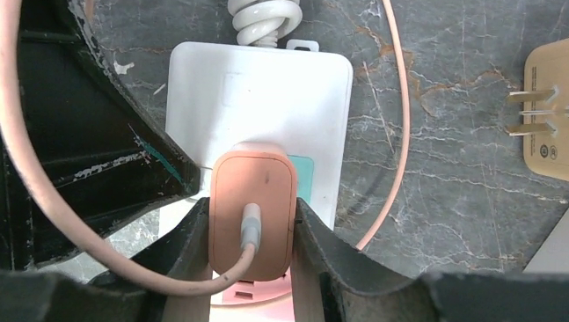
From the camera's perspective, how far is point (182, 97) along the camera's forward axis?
160 millimetres

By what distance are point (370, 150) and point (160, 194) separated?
10.3cm

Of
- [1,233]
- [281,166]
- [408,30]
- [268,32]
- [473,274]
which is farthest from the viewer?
[408,30]

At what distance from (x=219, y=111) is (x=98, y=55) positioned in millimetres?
64

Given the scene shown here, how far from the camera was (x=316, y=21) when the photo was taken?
0.184 m

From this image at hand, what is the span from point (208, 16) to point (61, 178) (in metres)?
0.114

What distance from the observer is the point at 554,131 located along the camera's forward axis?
6.41 inches

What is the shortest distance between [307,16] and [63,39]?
0.119 metres

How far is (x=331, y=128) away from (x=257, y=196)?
0.179 feet

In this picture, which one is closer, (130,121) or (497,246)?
(130,121)

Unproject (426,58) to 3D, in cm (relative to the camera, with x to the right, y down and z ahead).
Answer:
(6.7, -4.9, 18.5)

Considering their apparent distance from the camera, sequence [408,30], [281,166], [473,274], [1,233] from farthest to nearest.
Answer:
[408,30] → [281,166] → [1,233] → [473,274]

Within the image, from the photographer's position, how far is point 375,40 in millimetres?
185

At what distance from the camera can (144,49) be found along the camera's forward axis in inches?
7.40

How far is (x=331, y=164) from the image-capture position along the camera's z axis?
0.162 metres

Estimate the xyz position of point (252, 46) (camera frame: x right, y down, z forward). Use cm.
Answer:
(-1.4, -5.0, 16.5)

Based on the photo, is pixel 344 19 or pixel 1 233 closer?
pixel 1 233

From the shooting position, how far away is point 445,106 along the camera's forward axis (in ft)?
0.616

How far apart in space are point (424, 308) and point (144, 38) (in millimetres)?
187

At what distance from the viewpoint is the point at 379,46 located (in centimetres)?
18.5

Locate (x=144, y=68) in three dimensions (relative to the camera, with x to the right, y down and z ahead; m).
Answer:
(-0.072, -0.047, 0.189)

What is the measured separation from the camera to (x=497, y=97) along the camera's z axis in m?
0.187
